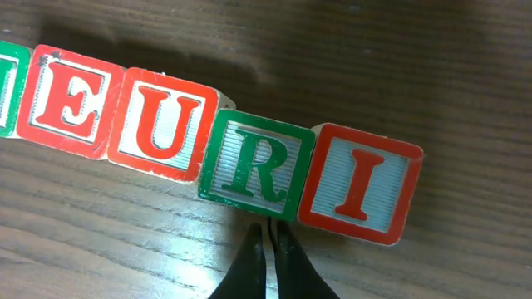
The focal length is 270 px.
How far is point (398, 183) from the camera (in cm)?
7.5
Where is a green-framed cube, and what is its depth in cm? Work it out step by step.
Position in the image: (15, 54)
Endpoints: (15, 44), (15, 125)
Span in pixels = 125 - 44 = 81 px
True span ~ 2.5 cm
Distance = focal length * true span / span in pixels = 270 * 2.5 / 81 = 8.3 cm
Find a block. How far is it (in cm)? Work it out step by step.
Position in the image: (259, 150)
Endpoints: (207, 152), (305, 176)
Span in pixels = sqrt((305 - 207)**2 + (176 - 152)**2) = 101 px
True span ~ 2.9 cm
Distance = focal length * true span / span in pixels = 270 * 2.9 / 101 = 7.8 cm
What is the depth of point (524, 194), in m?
0.10
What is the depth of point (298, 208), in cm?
7.8
